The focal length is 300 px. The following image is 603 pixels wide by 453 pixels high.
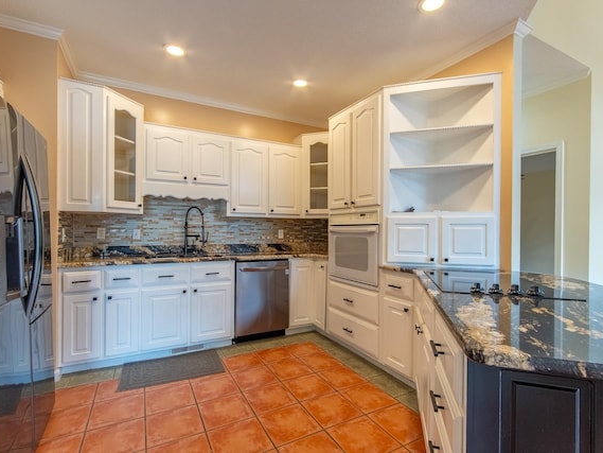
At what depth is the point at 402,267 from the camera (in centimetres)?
220

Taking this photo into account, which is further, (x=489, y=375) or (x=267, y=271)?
(x=267, y=271)

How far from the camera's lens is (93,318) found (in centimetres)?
235

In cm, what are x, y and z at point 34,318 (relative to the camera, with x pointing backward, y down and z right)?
(-149, 46, -134)

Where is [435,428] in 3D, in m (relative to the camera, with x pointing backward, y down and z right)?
(-1.26, 0.84, 0.55)

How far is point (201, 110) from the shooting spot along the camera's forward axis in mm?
3375

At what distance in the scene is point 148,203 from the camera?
311 centimetres

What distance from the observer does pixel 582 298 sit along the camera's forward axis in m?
1.20

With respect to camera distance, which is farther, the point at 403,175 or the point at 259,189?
the point at 259,189

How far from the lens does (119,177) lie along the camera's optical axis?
2.64 metres

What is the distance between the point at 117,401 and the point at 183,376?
470mm

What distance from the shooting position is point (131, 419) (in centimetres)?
181

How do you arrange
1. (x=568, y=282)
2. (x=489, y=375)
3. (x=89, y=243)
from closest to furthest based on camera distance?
(x=489, y=375)
(x=568, y=282)
(x=89, y=243)

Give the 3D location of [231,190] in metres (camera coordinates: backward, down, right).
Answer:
(-3.24, -0.39, -0.76)

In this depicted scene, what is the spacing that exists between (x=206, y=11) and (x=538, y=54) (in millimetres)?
2570

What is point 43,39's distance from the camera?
2.19 meters

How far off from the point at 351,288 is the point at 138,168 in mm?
2249

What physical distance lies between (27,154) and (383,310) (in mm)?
2401

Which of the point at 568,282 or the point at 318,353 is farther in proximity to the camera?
the point at 318,353

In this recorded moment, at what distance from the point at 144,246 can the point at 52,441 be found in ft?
5.74

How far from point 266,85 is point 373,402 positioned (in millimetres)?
2919

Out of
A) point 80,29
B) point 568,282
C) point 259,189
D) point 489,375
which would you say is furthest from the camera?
point 259,189

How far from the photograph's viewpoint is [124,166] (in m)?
2.69
